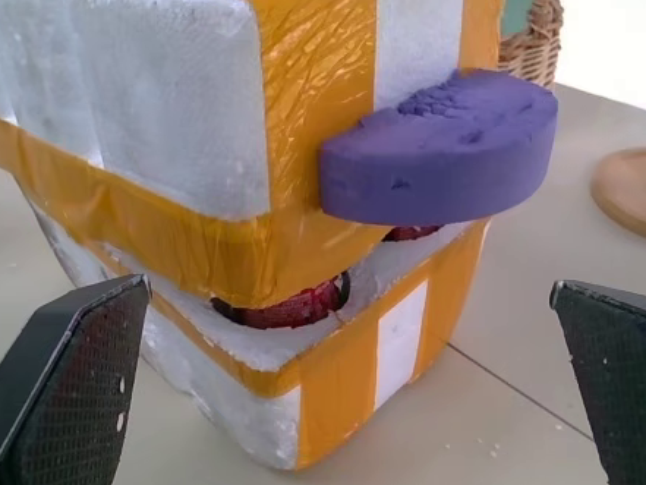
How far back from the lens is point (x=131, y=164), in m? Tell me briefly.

The estimated depth of point (x=131, y=164) from the camera is 0.186 m.

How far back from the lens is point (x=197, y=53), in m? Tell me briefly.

The estimated depth of point (x=197, y=53) from the camera is 0.134 m.

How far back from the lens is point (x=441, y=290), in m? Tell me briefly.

The estimated depth of point (x=441, y=290) from the camera is 0.297 m.

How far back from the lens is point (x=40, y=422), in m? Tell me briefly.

The estimated depth of point (x=40, y=422) from the camera is 0.059 m.

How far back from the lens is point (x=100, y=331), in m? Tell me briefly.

The estimated depth of point (x=100, y=331) from the camera is 0.077 m.

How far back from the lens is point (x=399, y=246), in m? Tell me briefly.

The estimated depth of point (x=399, y=246) from the camera is 0.276 m.

